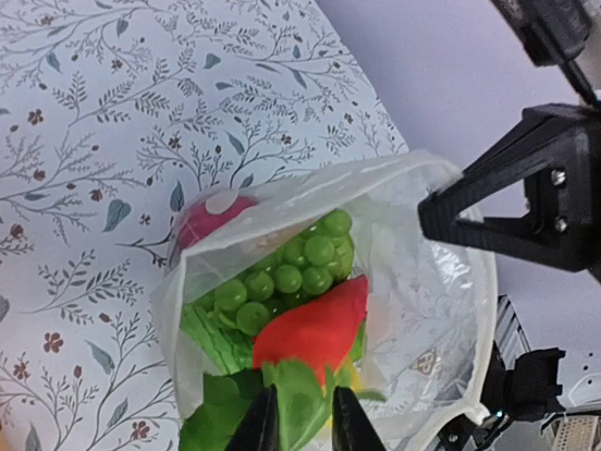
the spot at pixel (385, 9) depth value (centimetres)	56
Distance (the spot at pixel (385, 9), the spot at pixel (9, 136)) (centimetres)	59
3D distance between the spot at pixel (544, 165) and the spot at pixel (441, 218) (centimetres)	5
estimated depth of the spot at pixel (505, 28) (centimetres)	44
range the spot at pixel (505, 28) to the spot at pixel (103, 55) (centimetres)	54
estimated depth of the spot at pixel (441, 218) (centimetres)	15
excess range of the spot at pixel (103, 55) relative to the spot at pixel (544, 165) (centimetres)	21
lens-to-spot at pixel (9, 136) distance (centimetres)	25
